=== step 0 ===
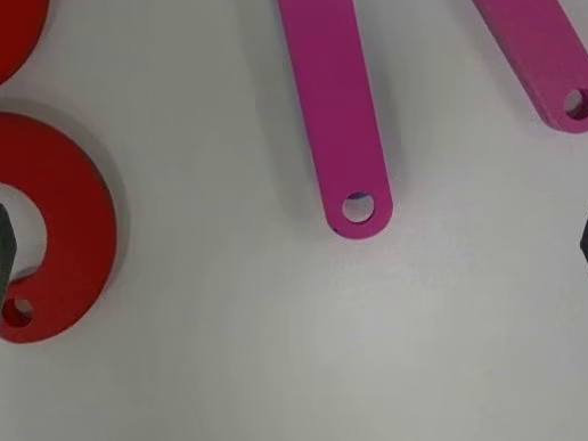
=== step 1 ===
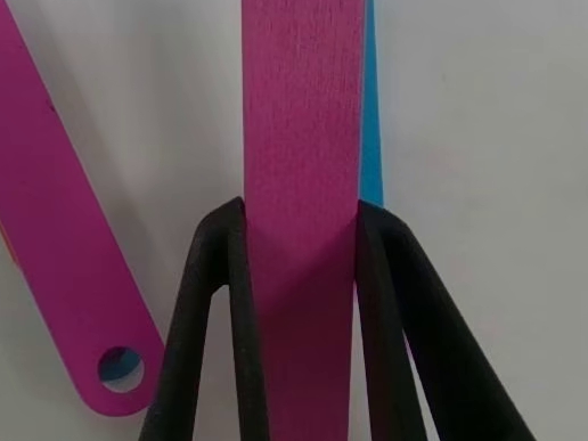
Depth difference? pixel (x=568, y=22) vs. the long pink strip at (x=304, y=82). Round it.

approx. 11 centimetres

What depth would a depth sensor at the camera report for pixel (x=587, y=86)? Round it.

approx. 21 centimetres

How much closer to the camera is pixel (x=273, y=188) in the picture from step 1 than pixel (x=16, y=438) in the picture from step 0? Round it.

13 centimetres

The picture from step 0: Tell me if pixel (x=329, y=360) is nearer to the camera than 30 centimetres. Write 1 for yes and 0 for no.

1

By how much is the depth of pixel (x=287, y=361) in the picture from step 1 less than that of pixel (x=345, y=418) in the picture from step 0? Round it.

12 centimetres

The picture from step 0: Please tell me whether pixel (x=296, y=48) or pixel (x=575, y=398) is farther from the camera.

pixel (x=575, y=398)

